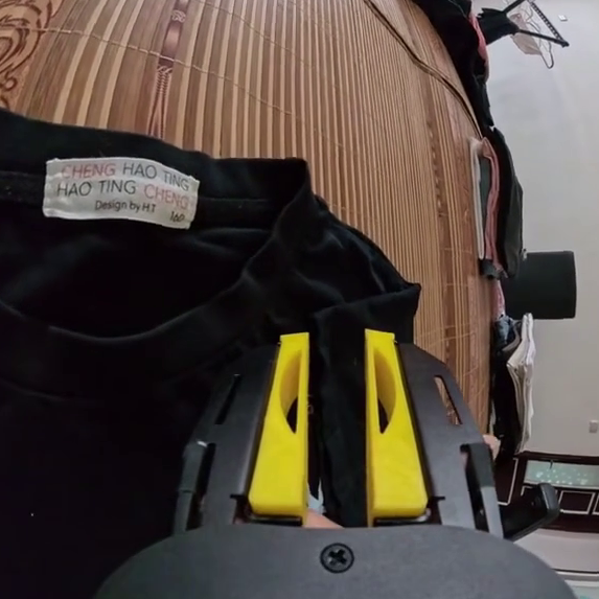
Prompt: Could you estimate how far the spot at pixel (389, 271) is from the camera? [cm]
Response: 34.3

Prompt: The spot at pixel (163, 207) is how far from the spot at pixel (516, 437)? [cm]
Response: 129.1

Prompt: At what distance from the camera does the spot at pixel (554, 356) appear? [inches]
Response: 87.4

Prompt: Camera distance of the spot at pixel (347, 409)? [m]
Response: 0.280

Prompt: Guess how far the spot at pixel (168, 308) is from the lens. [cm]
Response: 15.5

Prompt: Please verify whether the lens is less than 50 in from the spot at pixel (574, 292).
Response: No

